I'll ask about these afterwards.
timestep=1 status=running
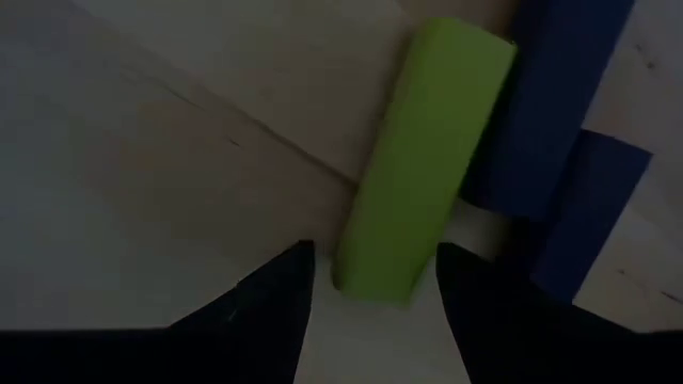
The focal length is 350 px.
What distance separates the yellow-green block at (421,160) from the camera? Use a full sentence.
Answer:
In this image, the depth of the yellow-green block at (421,160) is roughly 83 mm.
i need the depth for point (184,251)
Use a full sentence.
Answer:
The camera is separated from point (184,251) by 98 mm.
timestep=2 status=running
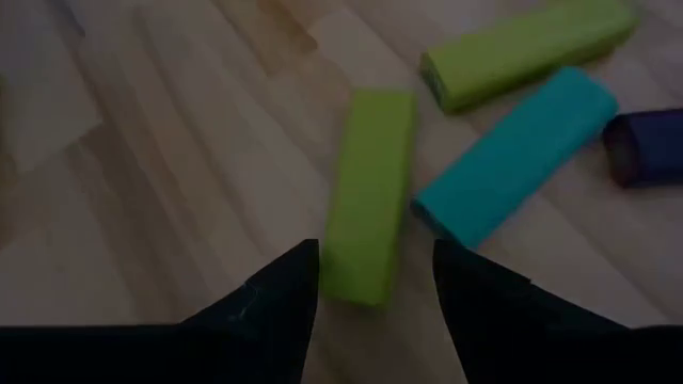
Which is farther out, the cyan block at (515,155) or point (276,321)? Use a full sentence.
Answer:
Depth comparison of the cyan block at (515,155) and point (276,321): the farther is the cyan block at (515,155).
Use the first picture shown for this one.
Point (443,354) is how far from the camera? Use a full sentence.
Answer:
The picture puts point (443,354) at a depth of 123 mm.
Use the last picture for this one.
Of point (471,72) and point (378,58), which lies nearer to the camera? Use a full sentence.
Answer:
Comparing how far point (471,72) and point (378,58) are from the camera, the nearer is point (471,72).
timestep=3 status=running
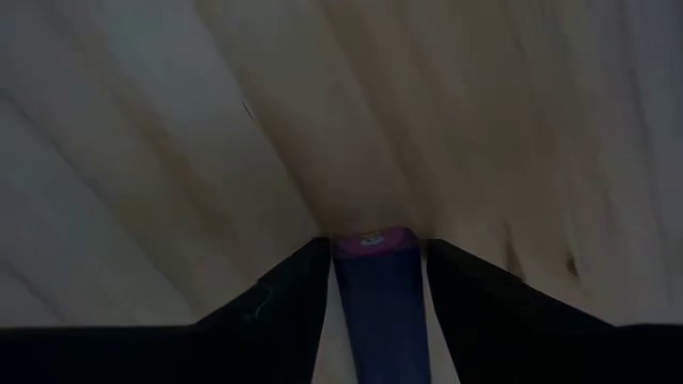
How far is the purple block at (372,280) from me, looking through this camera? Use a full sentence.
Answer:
Along the camera's viewing axis, the purple block at (372,280) is 100 mm out.
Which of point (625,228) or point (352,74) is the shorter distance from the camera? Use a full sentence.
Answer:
Point (625,228) and point (352,74) differ in depth, and the closer of them is point (352,74).
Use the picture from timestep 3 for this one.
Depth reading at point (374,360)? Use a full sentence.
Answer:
The estimated depth of point (374,360) from the camera is 108 mm.
